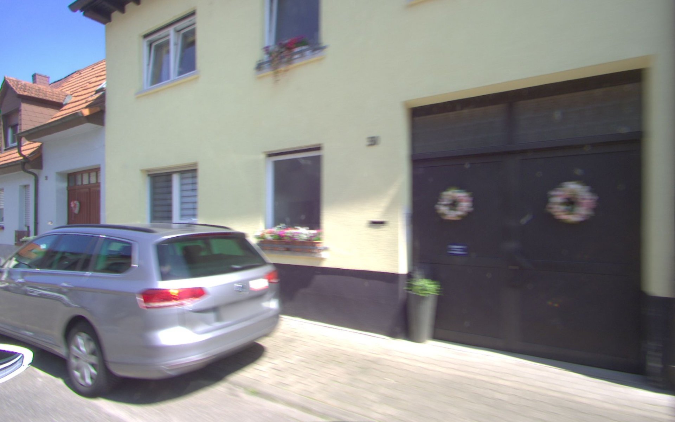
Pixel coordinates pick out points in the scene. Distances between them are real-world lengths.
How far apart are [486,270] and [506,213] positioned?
70 cm

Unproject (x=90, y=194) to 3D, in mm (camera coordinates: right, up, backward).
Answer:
(-6808, 592, -9497)

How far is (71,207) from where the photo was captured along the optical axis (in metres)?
10.1

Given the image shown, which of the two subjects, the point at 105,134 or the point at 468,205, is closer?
the point at 468,205

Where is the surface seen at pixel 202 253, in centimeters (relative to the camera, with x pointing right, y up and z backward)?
(-127, -32, -323)

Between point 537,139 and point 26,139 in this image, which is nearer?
point 537,139

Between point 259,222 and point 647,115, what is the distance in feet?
17.6

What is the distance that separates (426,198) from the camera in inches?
179

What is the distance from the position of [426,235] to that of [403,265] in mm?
510

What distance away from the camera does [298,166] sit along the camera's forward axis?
6.76 meters

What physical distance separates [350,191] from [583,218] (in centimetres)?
274

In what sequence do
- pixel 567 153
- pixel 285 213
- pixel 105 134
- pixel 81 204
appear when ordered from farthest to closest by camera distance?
pixel 81 204 → pixel 105 134 → pixel 285 213 → pixel 567 153

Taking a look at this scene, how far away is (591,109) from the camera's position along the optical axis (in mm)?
4091

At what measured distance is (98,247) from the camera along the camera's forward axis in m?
3.31

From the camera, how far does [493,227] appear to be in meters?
4.11

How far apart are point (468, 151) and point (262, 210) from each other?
3.33 metres

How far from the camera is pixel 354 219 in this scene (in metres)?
4.86

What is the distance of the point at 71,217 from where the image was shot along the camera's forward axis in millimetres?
10120

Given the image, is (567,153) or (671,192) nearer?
(671,192)

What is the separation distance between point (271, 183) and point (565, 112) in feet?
14.0

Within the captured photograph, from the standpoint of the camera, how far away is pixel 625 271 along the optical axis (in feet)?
11.4

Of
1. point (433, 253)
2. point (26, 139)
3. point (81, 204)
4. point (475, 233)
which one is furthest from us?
point (26, 139)

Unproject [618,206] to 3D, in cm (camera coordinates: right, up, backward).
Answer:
(289, 11, -356)
